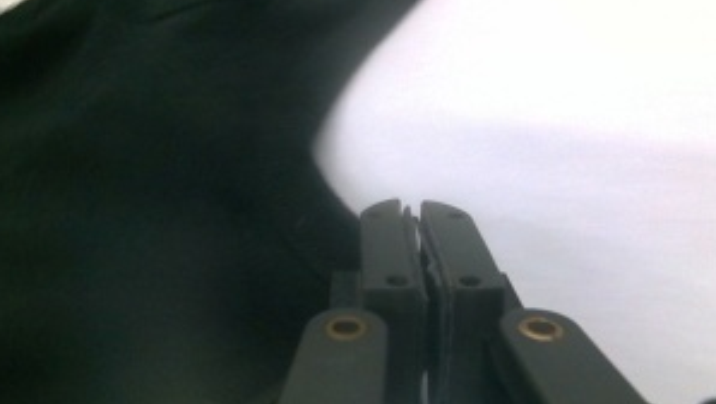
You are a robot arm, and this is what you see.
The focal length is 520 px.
distance from camera to the spot at pixel (414,395)?
81 mm
For my depth test, please say which of the spot at pixel (695,102) and the spot at pixel (618,349) is the farther object.
the spot at pixel (695,102)
Tell me how far into the scene the spot at pixel (54,217) sits, measured from the camera.
176 mm
Compute the depth of the spot at pixel (549,58) in camera coordinates.
182 mm
How far is the spot at pixel (154,85) from where the picture was taken?
199 mm
I need to know: is the spot at pixel (94,296) over 300 mm from the camera?
no
